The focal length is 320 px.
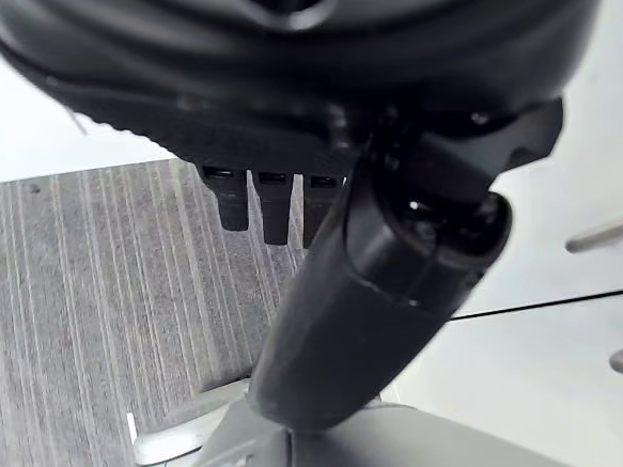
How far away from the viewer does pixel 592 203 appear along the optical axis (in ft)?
0.552

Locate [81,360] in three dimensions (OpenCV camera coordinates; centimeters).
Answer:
(-38.4, 21.3, 55.2)

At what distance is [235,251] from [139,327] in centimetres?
20.9

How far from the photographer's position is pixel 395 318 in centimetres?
6.0

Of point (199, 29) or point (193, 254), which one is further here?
point (193, 254)

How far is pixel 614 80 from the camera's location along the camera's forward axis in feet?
0.481

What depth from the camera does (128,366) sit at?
0.559 meters

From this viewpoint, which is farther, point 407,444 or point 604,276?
point 604,276

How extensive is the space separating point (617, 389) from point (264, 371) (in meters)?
0.221

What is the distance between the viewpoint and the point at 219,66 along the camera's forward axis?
1.97 inches

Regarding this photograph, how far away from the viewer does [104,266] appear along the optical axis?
0.599m

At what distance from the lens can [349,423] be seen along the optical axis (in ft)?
0.291

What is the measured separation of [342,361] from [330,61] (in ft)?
0.191

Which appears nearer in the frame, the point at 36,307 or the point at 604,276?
the point at 604,276

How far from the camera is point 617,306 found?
0.165 meters

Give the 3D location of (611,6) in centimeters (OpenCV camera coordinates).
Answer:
(13.4, -10.1, 14.0)

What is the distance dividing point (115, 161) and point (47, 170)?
0.116 metres

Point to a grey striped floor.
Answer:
(80, 325)
